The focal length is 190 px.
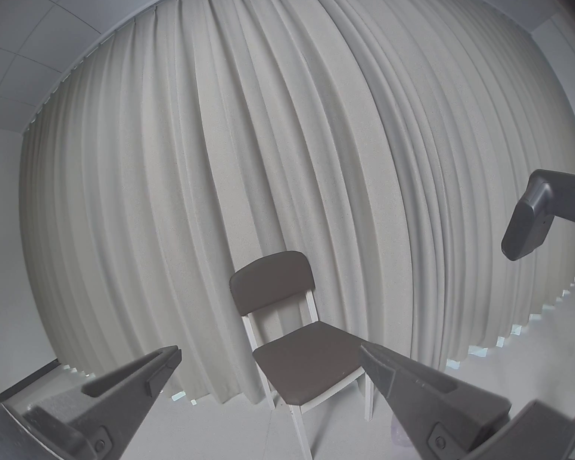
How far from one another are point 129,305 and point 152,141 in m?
0.870

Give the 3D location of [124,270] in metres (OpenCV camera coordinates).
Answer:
(-0.859, 0.193, 0.793)

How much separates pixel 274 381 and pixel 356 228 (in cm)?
61.7

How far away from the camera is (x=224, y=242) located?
2.751ft

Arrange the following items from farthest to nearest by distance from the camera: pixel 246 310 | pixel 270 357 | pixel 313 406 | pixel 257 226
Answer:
pixel 257 226, pixel 246 310, pixel 270 357, pixel 313 406

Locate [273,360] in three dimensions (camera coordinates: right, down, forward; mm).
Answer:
(-43, 492, 634)

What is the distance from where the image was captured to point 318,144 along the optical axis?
0.751m

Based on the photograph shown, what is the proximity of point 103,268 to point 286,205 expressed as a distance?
1.096 m

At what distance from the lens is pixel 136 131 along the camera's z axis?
0.768 metres

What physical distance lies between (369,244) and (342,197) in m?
0.221

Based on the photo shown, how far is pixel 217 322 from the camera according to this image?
2.634ft

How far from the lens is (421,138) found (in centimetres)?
66.7

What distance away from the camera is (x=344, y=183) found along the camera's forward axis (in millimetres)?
708

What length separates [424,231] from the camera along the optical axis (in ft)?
2.328

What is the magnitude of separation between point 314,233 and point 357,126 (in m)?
0.488

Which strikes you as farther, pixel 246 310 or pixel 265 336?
pixel 265 336

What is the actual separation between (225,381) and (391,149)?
4.588 ft

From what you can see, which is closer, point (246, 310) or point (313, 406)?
point (313, 406)

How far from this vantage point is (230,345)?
2.600ft

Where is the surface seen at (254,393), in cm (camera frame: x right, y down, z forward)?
(-15.6, 88.3, 81.8)

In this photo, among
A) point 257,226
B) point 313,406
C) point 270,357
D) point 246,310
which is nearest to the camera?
point 313,406

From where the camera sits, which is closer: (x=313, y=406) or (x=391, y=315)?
(x=313, y=406)

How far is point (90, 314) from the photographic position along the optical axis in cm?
82.6
